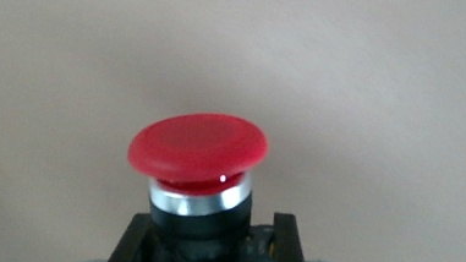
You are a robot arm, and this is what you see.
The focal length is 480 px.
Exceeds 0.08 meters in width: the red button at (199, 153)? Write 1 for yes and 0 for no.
0
